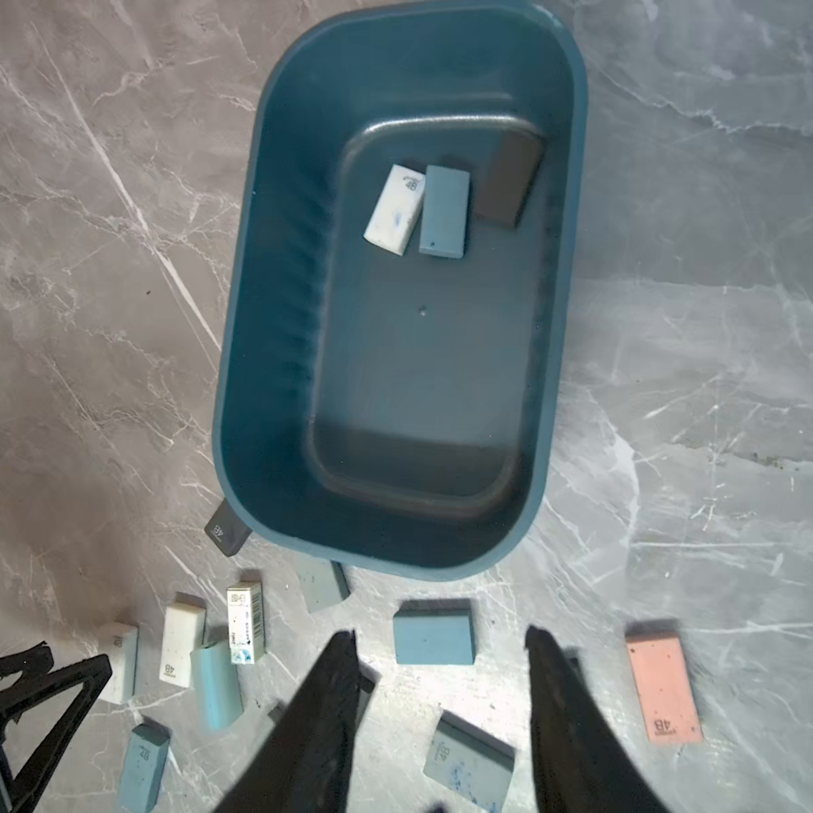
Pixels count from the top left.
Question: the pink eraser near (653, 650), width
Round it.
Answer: roughly 1 in

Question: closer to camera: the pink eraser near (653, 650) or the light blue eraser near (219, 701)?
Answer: the pink eraser

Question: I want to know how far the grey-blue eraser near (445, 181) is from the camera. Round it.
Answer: roughly 10 in

